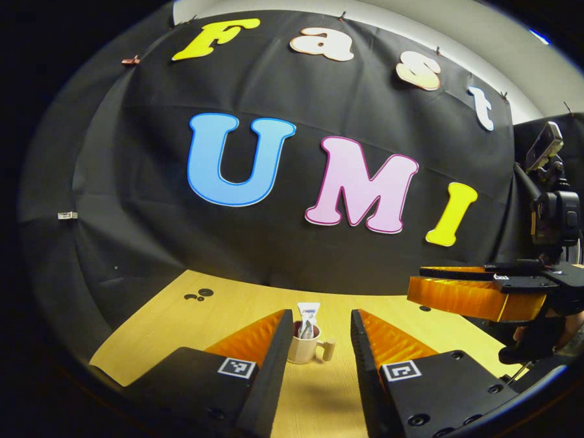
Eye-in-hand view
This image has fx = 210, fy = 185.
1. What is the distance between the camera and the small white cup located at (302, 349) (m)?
0.37 metres
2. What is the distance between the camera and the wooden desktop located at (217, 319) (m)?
0.51 metres
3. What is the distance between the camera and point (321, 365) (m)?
0.38 metres
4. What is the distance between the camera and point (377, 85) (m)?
0.52 metres
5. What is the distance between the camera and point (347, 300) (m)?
0.73 metres
